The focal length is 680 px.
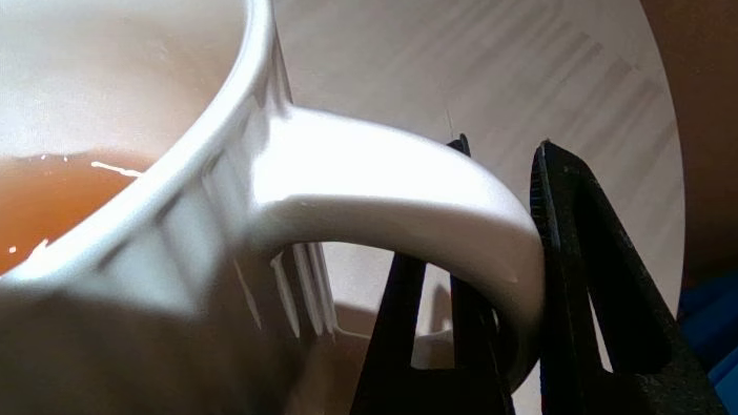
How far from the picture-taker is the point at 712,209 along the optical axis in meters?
0.652

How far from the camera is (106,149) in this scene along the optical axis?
129 mm

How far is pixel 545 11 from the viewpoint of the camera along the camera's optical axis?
0.365 m

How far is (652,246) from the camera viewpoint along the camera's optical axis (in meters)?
0.318

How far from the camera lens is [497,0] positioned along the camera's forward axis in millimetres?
360

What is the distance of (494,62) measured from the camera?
344 mm

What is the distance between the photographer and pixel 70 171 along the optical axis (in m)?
0.130

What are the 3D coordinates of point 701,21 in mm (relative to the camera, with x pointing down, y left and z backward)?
(-143, -255, -484)

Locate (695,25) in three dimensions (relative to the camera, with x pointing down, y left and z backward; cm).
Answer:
(-14.2, -25.3, -49.1)

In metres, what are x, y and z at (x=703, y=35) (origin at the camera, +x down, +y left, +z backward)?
(-0.135, -0.262, -0.494)

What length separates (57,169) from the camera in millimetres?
130

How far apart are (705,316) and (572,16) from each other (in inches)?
13.91

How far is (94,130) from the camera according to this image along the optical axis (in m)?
0.127
